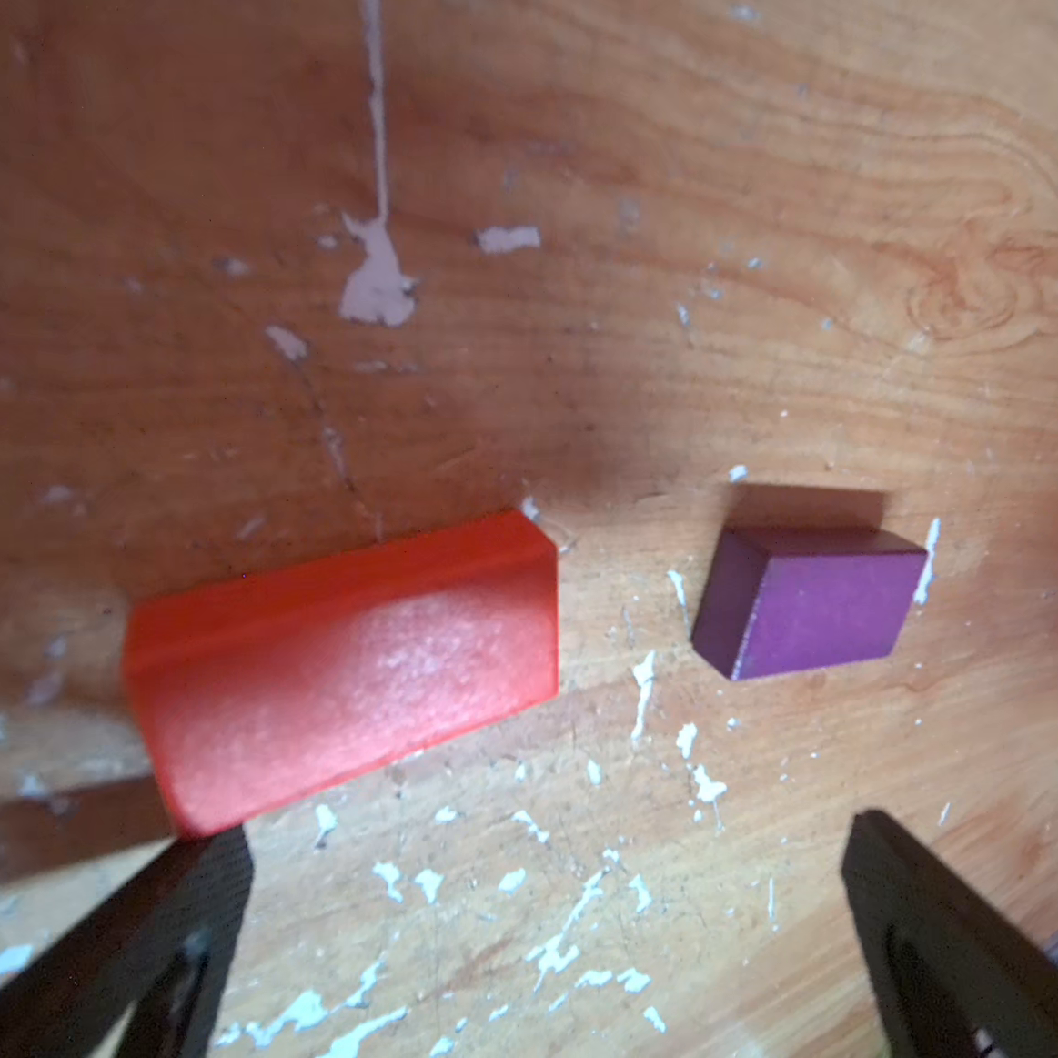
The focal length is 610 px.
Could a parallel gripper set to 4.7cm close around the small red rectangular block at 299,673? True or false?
True.
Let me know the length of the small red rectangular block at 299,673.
5.9cm.
